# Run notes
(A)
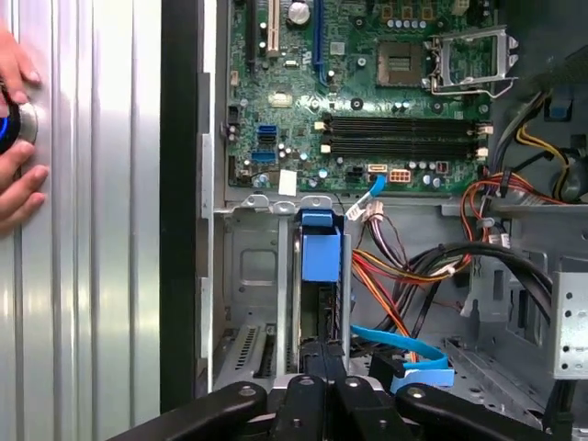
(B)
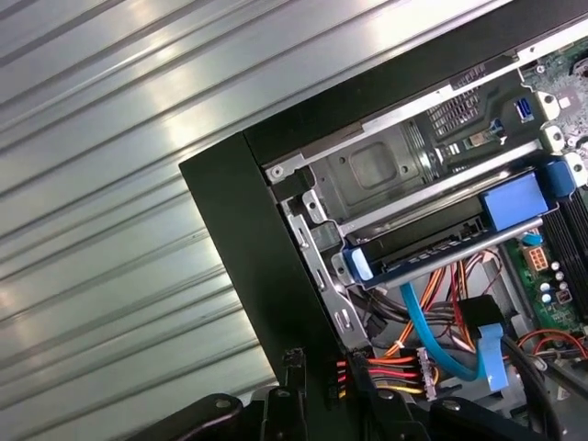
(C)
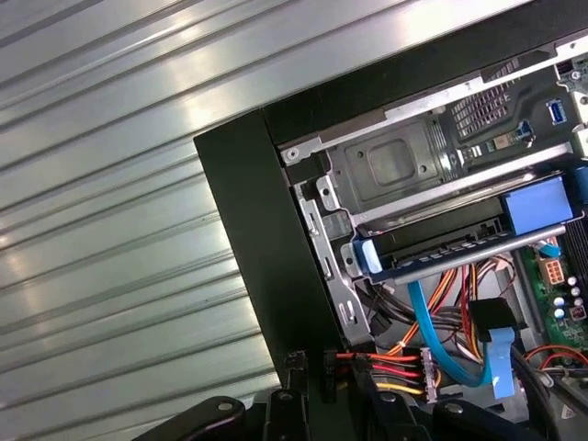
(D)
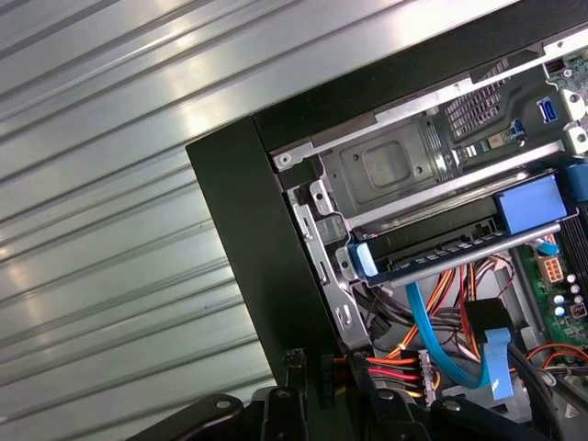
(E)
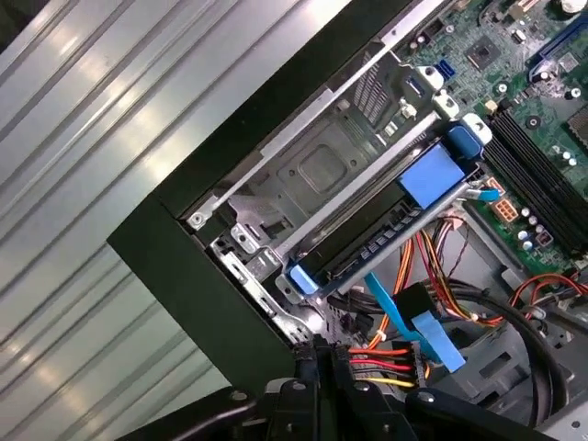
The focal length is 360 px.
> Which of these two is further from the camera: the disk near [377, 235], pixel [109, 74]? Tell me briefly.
Pixel [109, 74] lies farther out.
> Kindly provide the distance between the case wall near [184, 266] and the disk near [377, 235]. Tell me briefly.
Looks like 9.8cm.
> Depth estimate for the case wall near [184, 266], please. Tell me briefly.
17.8cm.
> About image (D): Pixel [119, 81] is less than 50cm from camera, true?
Yep.
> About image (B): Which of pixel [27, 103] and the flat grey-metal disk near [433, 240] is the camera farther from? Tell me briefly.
I'd go with pixel [27, 103].
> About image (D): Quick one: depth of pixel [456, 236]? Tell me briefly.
I'd say 17.7cm.
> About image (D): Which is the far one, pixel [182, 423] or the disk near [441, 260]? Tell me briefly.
I think the disk near [441, 260].
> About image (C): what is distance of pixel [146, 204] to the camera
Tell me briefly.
It's roughly 35.6cm from the lens.
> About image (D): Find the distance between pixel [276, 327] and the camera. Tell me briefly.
Roughly 17.0cm.
